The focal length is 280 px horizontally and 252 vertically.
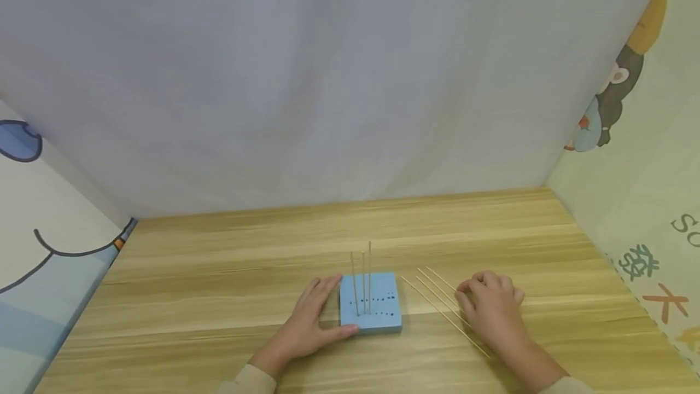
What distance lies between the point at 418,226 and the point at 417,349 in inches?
10.22

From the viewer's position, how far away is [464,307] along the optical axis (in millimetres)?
478

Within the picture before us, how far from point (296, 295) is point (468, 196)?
45.3cm

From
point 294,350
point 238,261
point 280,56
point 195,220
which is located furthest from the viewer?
point 195,220

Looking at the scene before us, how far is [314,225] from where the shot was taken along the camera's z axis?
0.641 m

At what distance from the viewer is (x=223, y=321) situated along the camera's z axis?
1.596 feet

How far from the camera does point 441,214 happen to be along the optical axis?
0.628 meters

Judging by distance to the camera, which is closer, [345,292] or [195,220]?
[345,292]

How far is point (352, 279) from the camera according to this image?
49.0 cm

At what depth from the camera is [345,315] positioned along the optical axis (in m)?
0.451

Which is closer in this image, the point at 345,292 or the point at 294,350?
the point at 294,350

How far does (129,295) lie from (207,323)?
0.191m

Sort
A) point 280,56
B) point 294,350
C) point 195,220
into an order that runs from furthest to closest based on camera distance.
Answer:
point 195,220 > point 280,56 > point 294,350

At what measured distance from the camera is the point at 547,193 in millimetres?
654

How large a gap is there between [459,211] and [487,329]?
0.939 feet

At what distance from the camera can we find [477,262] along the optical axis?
54.2 cm

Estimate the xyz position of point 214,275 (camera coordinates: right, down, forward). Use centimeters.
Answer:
(-28.6, 17.5, 56.6)

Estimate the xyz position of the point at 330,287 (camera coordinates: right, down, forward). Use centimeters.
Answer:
(-4.3, 17.1, 48.4)

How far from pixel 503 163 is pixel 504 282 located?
0.299 meters

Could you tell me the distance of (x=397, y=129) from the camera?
56.4cm

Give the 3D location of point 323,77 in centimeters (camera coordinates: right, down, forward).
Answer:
(-5.8, -25.0, 52.1)

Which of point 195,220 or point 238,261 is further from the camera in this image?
point 195,220

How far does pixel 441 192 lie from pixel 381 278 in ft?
0.963
